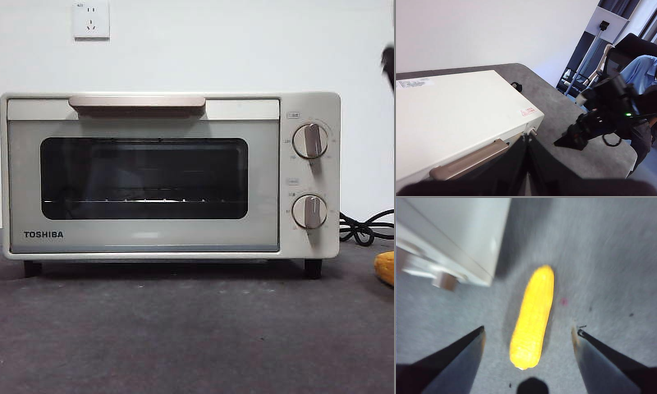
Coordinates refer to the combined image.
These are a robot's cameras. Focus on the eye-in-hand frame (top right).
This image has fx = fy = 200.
- What's the 3D distance the blue shirt at column 645, row 72 to the surface at column 398, row 140?
- 151.9 cm
- Which has the larger depth value, the surface at column 472, row 49 or the blue shirt at column 645, row 72?
- The blue shirt at column 645, row 72
- is the surface at column 632, row 111 more distant from the lens than the surface at column 398, row 140
Write 1 for yes and 0 for no.
- 1
- Check whether the distance from the camera to the surface at column 486, row 74 is below 30 cm. Write 1 for yes and 0 for no.
- 0
